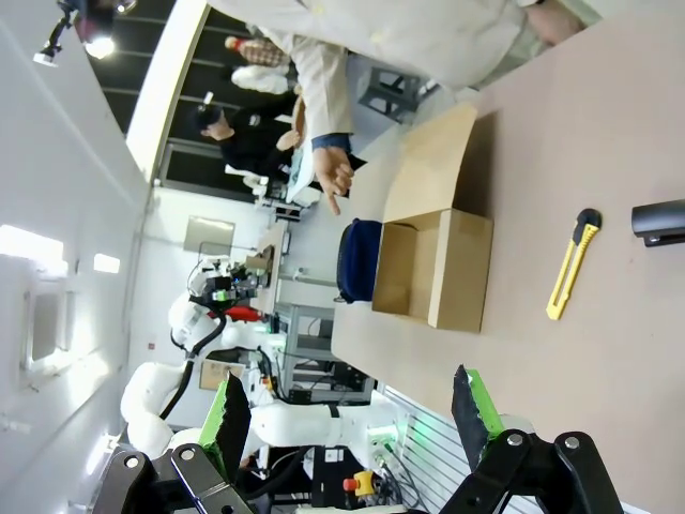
**Question:** camera to the spot at <78, 278> distance pls
[A] 3.1 m
[B] 1.7 m
**Answer:** A

**Question:** camera to the spot at <137, 205> distance pls
[A] 1.5 m
[B] 5.3 m
[C] 2.9 m
**Answer:** B

**Question:** camera to the spot at <667, 223> distance pls
[A] 0.5 m
[B] 0.3 m
**Answer:** B

**Question:** camera to the spot at <633, 65> distance pls
[A] 0.3 m
[B] 0.2 m
**Answer:** A

**Question:** camera to the spot at <213, 39> distance pls
[A] 4.5 m
[B] 6.6 m
[C] 3.0 m
**Answer:** B

**Question:** camera to the spot at <146, 86> distance pls
[A] 2.8 m
[B] 6.0 m
**Answer:** B

